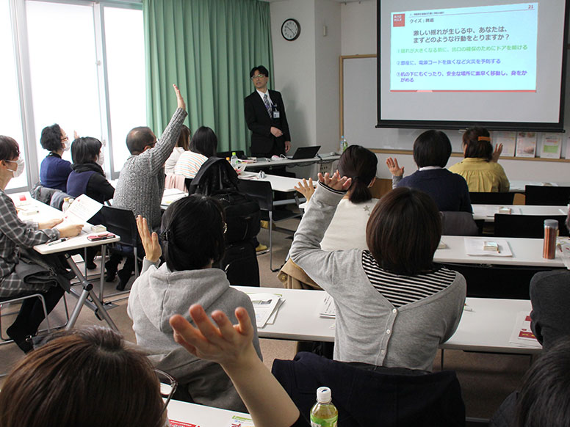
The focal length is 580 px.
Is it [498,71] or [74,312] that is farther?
[498,71]

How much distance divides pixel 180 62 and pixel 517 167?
4.29 metres

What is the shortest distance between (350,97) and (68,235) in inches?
215

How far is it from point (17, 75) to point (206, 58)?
7.82 ft

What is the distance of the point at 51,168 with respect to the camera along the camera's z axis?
4.88 m

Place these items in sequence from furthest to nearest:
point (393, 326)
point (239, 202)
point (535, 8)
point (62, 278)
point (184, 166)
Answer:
point (535, 8) → point (184, 166) → point (239, 202) → point (62, 278) → point (393, 326)

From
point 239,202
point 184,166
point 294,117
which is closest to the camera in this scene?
point 239,202

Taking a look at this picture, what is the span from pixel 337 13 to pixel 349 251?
6.72 m

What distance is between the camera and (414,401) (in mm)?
1477

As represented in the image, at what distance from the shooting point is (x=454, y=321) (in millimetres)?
1882

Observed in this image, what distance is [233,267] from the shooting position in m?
3.77

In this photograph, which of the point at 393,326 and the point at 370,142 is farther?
the point at 370,142

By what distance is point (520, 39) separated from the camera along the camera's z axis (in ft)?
21.7

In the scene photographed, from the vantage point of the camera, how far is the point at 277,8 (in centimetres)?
789

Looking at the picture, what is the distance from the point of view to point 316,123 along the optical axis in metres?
7.98

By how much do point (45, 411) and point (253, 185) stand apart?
466 centimetres

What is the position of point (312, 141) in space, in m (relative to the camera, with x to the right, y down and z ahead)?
(0.38, -1.01, 8.05)

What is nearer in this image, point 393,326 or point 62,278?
point 393,326

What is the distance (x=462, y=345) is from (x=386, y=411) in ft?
2.39

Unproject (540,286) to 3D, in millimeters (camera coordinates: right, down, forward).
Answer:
(798, 228, 1829)

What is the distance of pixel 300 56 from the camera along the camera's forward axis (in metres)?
7.85

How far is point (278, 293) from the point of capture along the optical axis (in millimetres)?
2669

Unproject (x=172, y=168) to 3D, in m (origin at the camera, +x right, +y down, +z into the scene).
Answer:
(-1.08, -0.44, 5.53)
